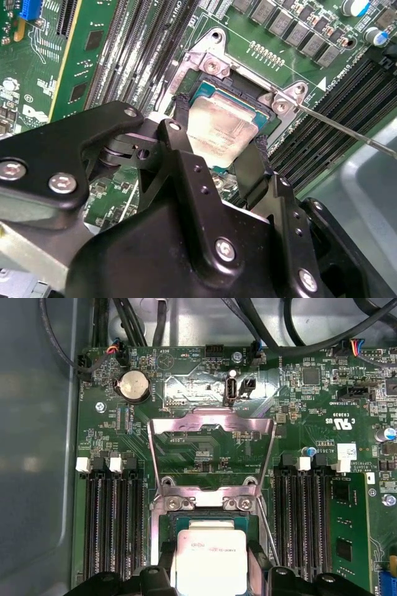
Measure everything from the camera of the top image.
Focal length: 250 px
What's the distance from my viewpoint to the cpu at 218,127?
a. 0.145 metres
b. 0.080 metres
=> a
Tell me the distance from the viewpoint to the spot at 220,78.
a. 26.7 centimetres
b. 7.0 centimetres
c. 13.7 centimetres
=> c
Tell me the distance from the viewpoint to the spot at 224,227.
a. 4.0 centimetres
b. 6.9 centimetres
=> b
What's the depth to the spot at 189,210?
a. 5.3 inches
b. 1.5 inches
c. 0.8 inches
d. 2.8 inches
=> d
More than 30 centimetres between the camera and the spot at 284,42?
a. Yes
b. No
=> b
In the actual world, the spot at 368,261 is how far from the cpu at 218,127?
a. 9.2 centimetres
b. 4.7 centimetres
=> a
